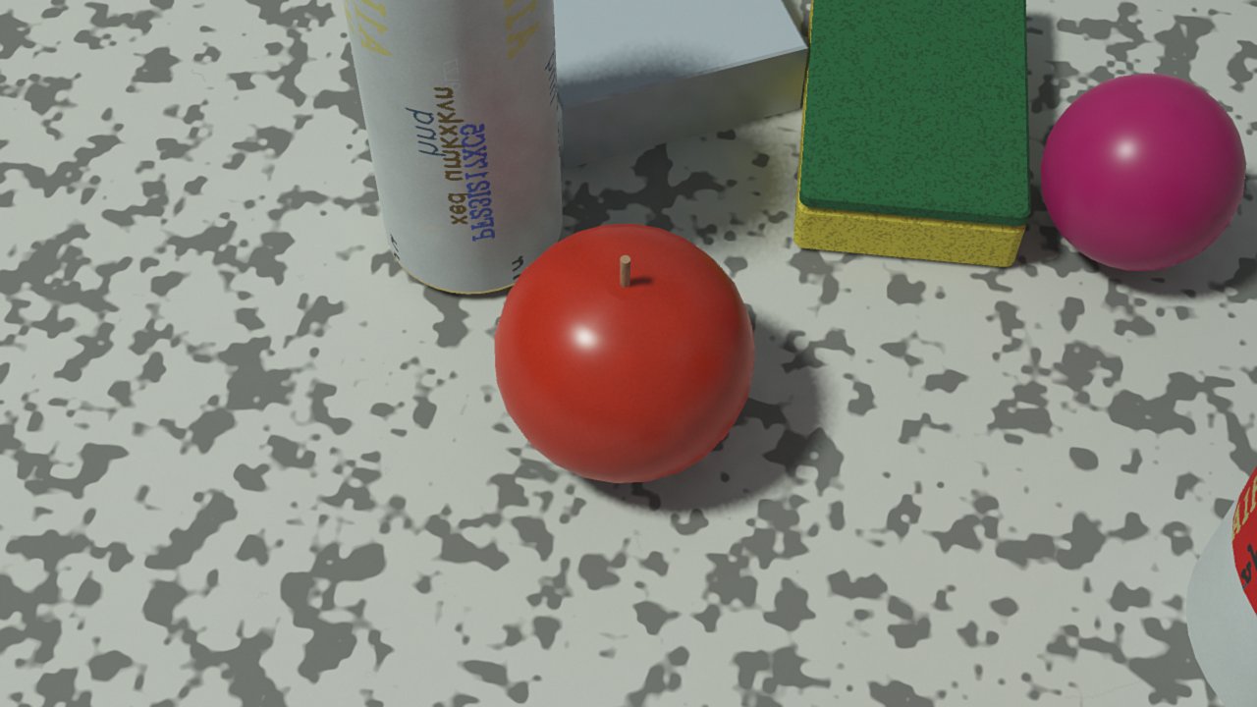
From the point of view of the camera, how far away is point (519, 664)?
17.11 inches

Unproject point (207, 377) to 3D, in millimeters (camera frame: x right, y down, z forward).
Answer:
(-120, 7, 482)

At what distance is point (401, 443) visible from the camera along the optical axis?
47.1 centimetres

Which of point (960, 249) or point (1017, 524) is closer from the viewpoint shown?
point (1017, 524)

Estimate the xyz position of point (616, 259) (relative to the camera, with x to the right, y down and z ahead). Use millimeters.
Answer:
(-3, -24, 428)

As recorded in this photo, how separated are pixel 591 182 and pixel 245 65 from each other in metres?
0.12

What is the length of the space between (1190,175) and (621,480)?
0.18 metres

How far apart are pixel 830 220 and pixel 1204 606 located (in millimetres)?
150

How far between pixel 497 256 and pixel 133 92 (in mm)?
146

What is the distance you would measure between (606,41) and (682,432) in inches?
5.80

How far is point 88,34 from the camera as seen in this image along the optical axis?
55.5 cm

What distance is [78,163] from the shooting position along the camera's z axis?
1.722 ft

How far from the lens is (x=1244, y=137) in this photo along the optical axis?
53.4 centimetres

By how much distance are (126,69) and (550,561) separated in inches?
8.87

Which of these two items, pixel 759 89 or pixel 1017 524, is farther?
pixel 759 89

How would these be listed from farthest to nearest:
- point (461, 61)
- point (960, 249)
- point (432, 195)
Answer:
point (960, 249) > point (432, 195) > point (461, 61)

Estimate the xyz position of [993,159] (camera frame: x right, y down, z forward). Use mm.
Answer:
(106, -57, 494)

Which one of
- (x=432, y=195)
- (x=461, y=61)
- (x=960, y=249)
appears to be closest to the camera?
(x=461, y=61)

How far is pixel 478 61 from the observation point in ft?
1.36

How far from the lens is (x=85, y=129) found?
0.53m

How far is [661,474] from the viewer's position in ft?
1.44

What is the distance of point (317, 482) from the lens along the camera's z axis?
0.46 meters

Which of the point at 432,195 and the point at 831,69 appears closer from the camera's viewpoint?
the point at 432,195
